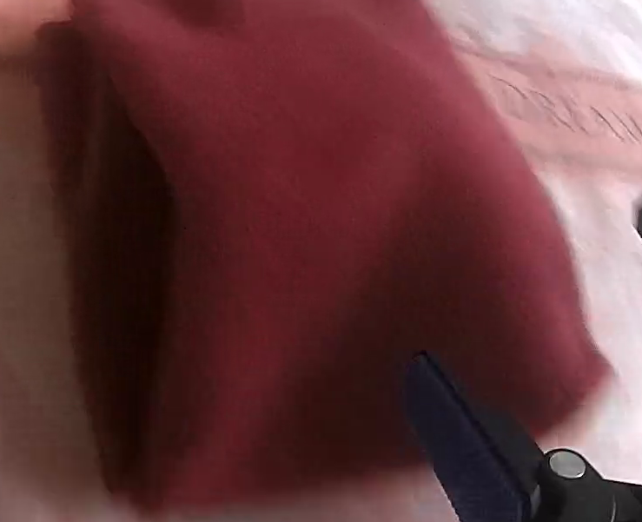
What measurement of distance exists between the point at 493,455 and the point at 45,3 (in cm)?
33.8

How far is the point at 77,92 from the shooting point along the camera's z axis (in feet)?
0.824

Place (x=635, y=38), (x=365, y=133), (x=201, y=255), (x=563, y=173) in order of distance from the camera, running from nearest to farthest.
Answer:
(x=201, y=255), (x=365, y=133), (x=563, y=173), (x=635, y=38)

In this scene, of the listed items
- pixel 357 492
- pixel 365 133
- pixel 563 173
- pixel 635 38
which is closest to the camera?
pixel 365 133

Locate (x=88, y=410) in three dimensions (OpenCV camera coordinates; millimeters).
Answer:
(-86, 59, 184)

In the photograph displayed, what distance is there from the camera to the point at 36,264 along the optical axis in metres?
0.204

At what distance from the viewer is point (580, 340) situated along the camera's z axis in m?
0.214

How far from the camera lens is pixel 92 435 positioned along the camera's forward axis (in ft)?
0.592

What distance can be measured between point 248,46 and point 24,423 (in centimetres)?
17.2

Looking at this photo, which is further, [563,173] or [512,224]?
[563,173]

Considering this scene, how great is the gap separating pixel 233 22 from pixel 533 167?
237 millimetres

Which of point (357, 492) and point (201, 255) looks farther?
point (357, 492)

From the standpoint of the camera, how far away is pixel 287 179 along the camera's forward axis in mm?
168

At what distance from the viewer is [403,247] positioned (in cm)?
18.0

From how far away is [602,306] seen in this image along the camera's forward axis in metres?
0.316

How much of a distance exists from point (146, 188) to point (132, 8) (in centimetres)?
8.5

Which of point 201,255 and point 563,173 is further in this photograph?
point 563,173

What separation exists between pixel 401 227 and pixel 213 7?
12.6 cm

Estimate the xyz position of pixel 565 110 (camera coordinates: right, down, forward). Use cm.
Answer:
(21.3, -11.7, 40.6)

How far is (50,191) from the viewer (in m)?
0.221

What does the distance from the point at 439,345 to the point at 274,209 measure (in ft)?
0.248

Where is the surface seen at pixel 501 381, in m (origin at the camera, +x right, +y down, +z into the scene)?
(0.070, 0.046, 0.191)

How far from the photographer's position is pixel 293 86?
190mm
